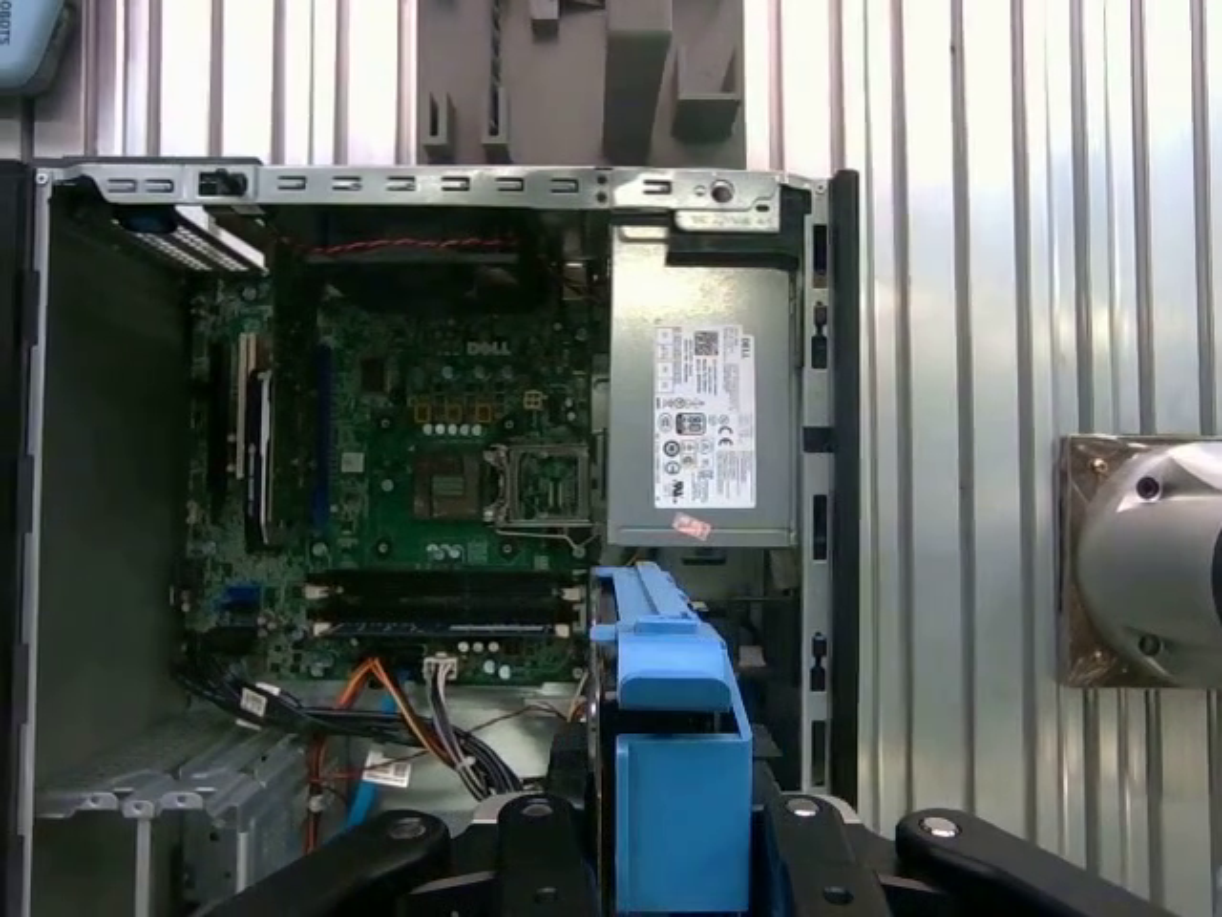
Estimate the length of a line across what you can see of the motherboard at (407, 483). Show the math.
Real size ≈ 24.5 cm
Opposite edges: (189, 474), (591, 491)
Size in pixels = √((591 − 189)² + (491 − 474)²) = 402 px
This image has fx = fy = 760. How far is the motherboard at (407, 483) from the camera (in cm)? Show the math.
Depth = focal length × real size ÷ size in pixels = 760 × 24.5 ÷ 402 = 46.3 cm
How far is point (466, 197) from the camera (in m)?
0.306
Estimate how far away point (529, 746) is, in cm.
45.9
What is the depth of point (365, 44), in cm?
48.5
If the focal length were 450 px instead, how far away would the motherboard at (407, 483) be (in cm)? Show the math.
Depth = focal length × real size ÷ size in pixels = 450 × 24.5 ÷ 402 = 27.4 cm
